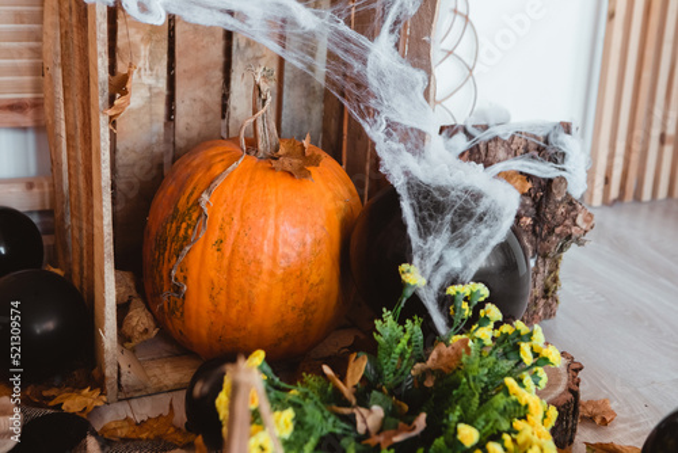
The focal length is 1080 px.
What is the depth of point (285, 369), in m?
1.629
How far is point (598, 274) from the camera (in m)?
2.115
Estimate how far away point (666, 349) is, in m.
1.770
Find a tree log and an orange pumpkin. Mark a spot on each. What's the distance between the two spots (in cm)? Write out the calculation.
Tree log: at (539, 216), depth ≈ 172.8 cm
Orange pumpkin: at (250, 251), depth ≈ 152.8 cm
Gap across the image ≈ 44.9 cm
Depth gap = 172.8 - 152.8 = 20.0 cm
Straight-line distance = √(gap across the image² + depth gap²) = √(44.9² + 20.0²) = 49.2 cm
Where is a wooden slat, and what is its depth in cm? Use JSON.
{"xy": [138, 133], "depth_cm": 171.0}
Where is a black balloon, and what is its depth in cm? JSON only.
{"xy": [396, 250], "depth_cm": 152.9}
